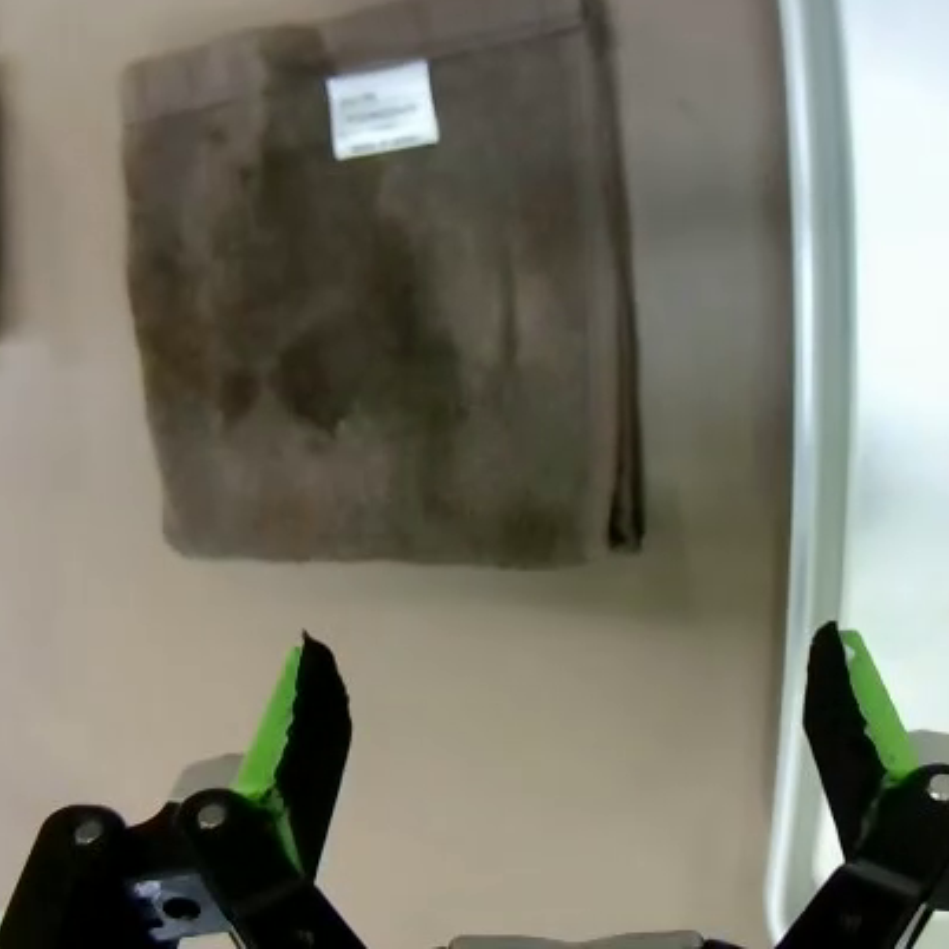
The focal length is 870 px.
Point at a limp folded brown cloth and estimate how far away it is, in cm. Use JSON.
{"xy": [388, 291], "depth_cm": 24.1}
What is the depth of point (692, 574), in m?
0.245
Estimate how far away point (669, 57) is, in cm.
22.3
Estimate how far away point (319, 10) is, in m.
0.243
